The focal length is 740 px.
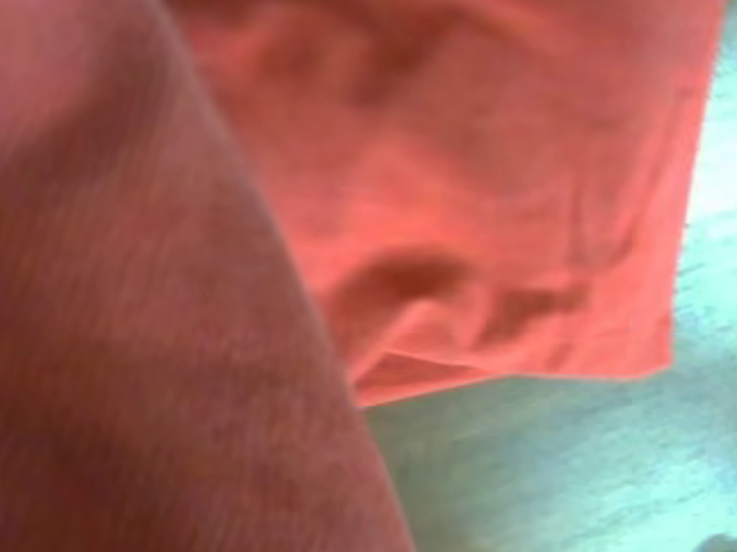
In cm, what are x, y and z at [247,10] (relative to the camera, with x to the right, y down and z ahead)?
(-3.3, -7.2, 20.2)

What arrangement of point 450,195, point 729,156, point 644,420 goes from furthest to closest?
point 644,420, point 729,156, point 450,195

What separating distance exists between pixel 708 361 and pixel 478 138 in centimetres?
16.5

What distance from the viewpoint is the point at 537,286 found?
256 millimetres

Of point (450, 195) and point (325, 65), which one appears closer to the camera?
point (325, 65)

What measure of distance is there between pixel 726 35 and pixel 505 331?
0.409 feet

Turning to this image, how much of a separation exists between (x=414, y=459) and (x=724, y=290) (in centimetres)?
14.3

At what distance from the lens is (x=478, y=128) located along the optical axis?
22.5cm

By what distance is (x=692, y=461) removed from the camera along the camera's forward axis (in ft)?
1.13

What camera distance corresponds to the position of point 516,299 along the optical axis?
10.10 inches

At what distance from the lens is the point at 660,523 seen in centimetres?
35.7

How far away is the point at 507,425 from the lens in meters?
0.31

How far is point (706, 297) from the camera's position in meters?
0.30

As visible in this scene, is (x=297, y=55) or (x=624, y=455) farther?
(x=624, y=455)

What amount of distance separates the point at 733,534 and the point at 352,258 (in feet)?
0.90

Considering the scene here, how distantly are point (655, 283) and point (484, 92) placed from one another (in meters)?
0.10

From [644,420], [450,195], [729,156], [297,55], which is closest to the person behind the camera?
[297,55]

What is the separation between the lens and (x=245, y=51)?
0.20m

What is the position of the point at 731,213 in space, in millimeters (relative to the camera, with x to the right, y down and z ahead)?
(138, -24, 288)

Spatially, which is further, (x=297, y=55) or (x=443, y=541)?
(x=443, y=541)

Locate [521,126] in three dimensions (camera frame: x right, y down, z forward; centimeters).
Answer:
(4.6, -4.5, 22.8)

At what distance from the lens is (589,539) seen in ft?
1.15

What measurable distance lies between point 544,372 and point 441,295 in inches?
2.48
